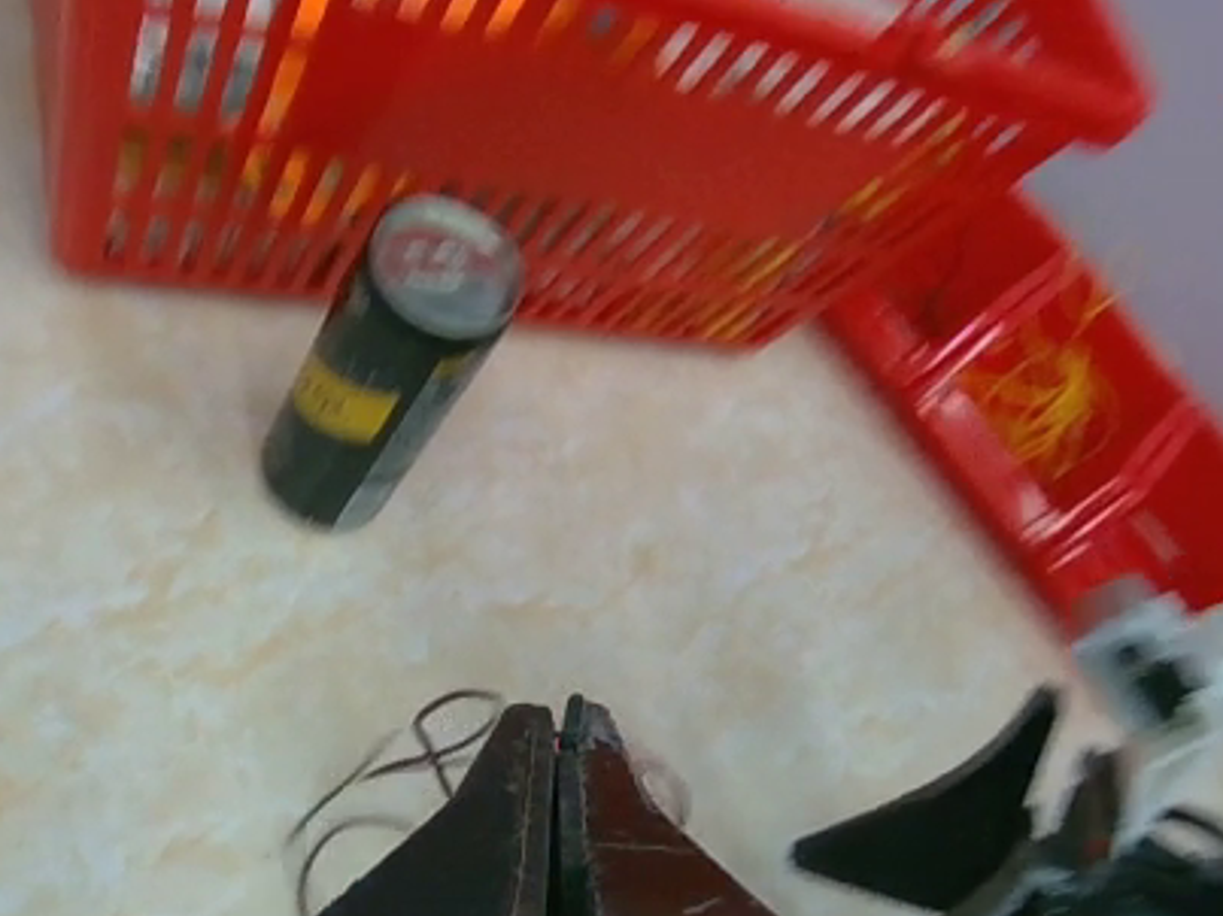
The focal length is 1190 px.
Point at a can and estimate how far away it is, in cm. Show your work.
Location: (426, 304)
Edges: (323, 327), (454, 399)
Size in the image = sqrt((454 - 323)^2 + (399 - 327)^2) = 149 px
Actual size: about 5.1 cm
Depth = focal length * actual size / size in the image = 1190 * 5.1 / 149 = 40.7 cm
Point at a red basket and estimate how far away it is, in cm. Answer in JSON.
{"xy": [1045, 450], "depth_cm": 74.2}
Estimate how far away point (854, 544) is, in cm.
66.0
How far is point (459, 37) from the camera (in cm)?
39.2
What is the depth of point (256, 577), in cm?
48.0
